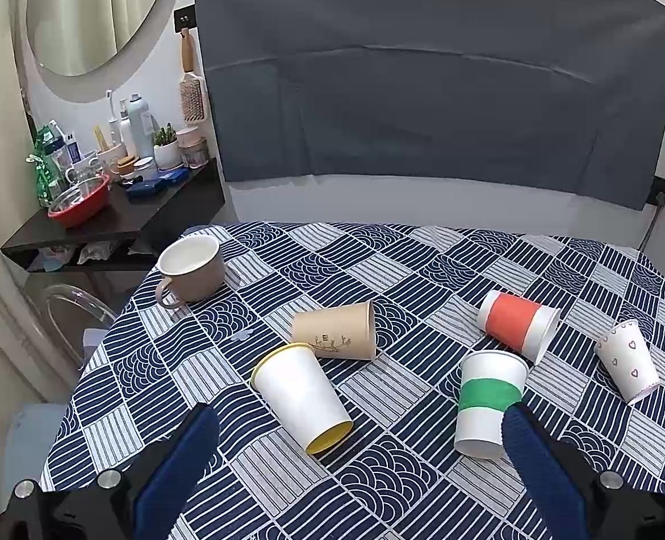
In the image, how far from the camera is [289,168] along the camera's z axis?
2.736ft

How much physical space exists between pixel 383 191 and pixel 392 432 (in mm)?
633

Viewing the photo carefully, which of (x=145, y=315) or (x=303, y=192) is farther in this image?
(x=303, y=192)

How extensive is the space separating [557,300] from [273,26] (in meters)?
0.764

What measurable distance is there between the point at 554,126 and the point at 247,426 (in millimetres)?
840

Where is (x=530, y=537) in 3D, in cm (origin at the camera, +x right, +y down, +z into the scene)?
(17.5, 23.6, 20.5)

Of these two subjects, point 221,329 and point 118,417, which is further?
point 221,329

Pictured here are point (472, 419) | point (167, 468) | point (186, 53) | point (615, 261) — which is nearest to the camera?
point (167, 468)

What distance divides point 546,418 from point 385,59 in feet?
2.314

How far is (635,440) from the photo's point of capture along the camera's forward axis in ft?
0.816

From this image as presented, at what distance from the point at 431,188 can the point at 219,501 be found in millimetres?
768

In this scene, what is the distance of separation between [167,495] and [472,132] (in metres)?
0.815

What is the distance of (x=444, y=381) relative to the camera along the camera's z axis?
36.0 cm

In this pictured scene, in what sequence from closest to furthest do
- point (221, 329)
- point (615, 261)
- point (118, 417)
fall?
point (118, 417), point (221, 329), point (615, 261)

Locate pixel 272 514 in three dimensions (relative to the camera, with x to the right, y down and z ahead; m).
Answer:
(-0.059, 0.216, 0.254)

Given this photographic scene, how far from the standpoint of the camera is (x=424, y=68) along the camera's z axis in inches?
25.07

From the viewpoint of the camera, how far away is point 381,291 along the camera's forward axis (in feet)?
1.603

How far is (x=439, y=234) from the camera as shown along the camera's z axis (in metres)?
0.599

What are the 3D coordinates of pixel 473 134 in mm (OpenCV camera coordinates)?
(311, -313, 704)

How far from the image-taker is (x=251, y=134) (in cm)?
78.9

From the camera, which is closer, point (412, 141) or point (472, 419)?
point (472, 419)

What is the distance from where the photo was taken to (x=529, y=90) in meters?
0.609

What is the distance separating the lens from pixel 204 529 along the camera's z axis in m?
0.238
